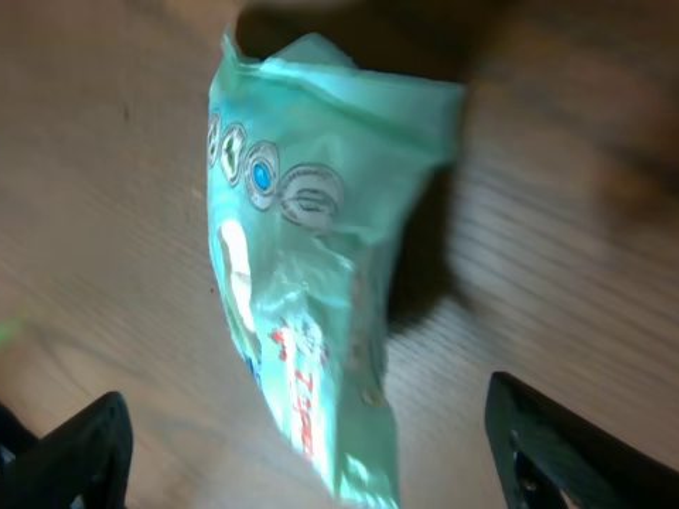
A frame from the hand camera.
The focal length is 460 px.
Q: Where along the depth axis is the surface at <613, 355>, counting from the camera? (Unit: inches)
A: I'd say 5.1in.
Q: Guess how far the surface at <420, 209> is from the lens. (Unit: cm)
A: 13.0cm, roughly.
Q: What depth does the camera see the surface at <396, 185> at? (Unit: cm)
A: Estimated at 9.8cm.
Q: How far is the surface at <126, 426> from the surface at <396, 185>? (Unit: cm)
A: Approximately 7.6cm.
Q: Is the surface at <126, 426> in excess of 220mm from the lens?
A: No.
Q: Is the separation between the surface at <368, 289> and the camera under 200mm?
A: Yes.
